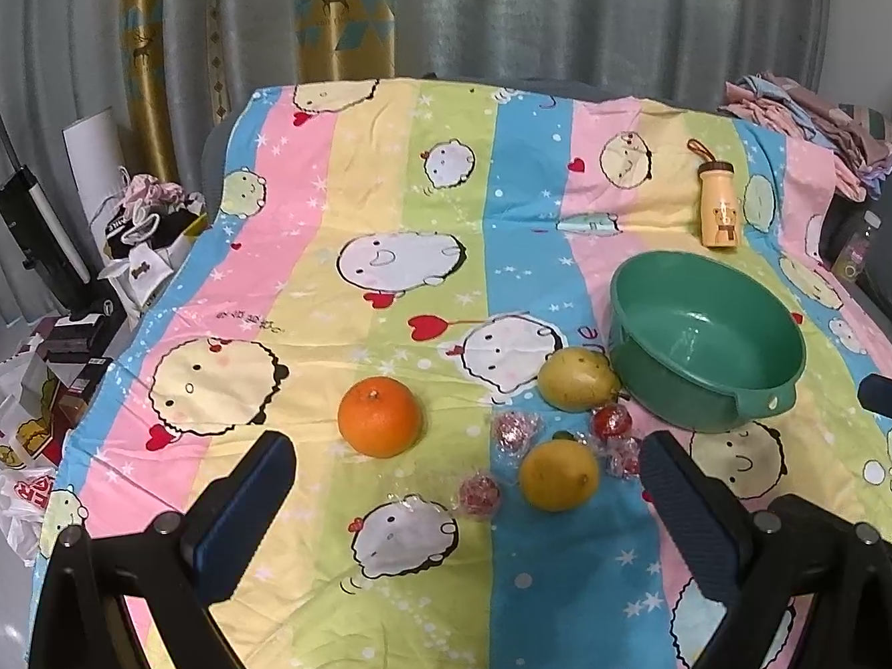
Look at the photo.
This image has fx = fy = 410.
If the camera's far clipping plane were pulled steadily inward, which of the yellow-green pear or the yellow bottle at (720, 203) would get clipped first? Answer: the yellow bottle
A rope from the camera is just long enough to reach the yellow-green pear. Would it reach the yellow bottle at (720, 203) too? Answer: no
Which way should the empty green bowl at (705, 341) slide to reach the farther side edge of the photo, left or right? Answer: left
Suppose the yellow bottle at (720, 203) is to be moved into the yellow-green pear's column of the photo. Is the needed shift toward the right? Answer: no
If a vertical line is drawn on the image halfway between the yellow lemon-like fruit at (559, 473) and the yellow bottle at (720, 203), is the yellow lemon-like fruit at (559, 473) to its right or left? Answer: left
If the photo is trimmed a little at a time from the bottom, which of the yellow bottle at (720, 203) or the yellow-green pear gets cut off first? Answer: the yellow-green pear
